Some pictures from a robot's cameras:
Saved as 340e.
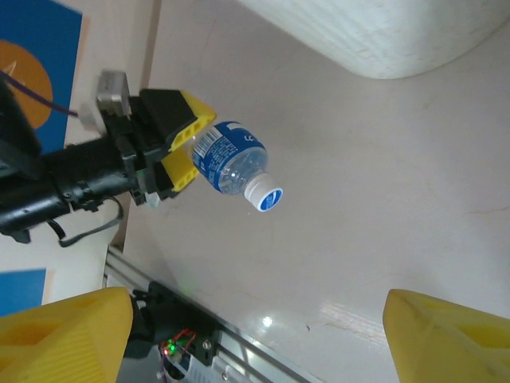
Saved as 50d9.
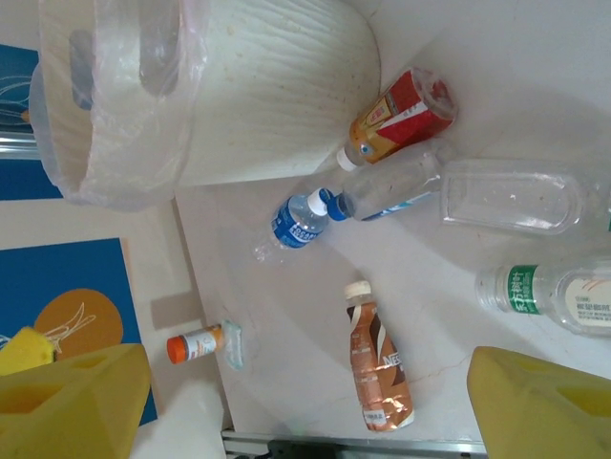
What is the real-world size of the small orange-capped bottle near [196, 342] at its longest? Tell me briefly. Looks like 0.109m.
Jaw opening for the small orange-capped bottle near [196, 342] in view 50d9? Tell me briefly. Roughly 0.051m.
